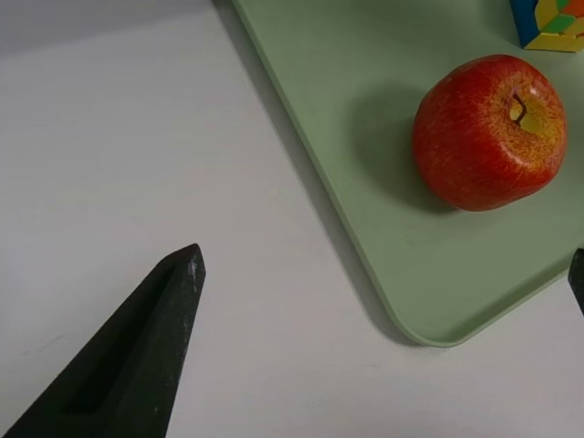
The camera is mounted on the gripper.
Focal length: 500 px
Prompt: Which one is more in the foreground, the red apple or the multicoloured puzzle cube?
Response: red apple

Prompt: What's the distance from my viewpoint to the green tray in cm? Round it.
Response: 29

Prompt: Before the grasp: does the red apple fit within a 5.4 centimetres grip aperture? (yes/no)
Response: No

